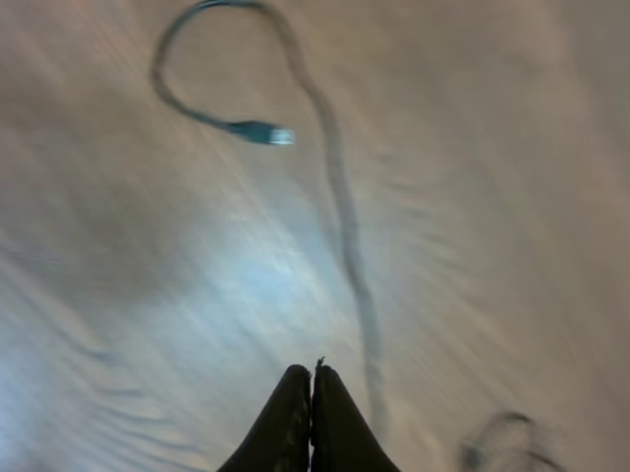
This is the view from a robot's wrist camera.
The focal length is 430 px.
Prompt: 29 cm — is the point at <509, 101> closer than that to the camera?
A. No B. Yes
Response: A

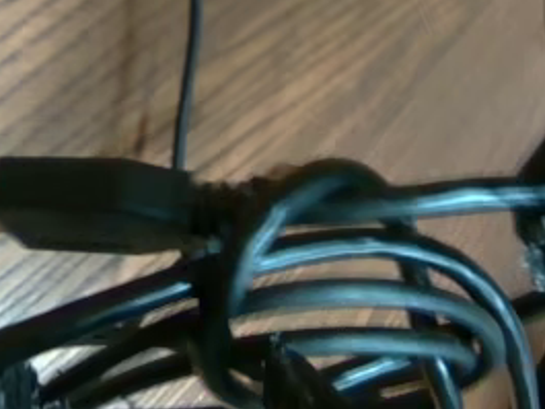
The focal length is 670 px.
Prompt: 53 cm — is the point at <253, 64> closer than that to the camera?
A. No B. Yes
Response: B

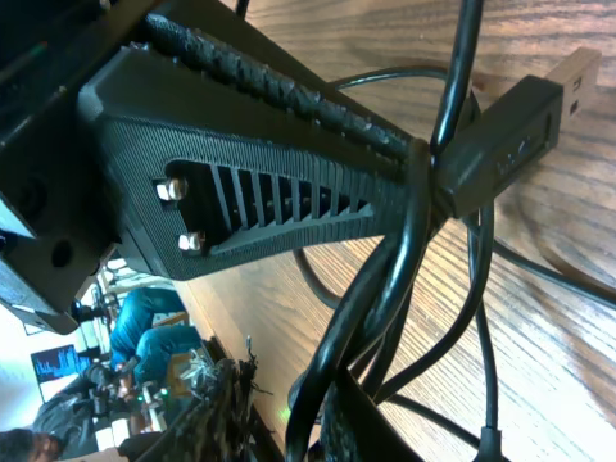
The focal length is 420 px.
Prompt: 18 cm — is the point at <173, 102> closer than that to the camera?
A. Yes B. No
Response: A

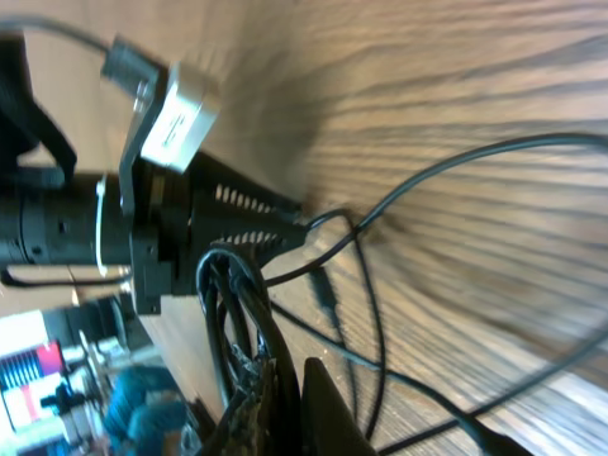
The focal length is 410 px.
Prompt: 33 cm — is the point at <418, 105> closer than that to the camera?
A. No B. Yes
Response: B

